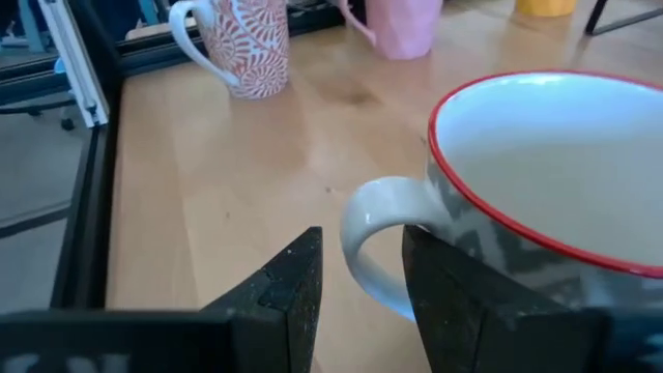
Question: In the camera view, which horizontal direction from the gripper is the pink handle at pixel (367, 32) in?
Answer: Right.

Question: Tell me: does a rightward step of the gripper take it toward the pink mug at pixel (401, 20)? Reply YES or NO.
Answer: YES.

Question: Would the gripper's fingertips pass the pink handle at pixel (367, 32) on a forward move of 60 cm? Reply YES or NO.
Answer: YES.

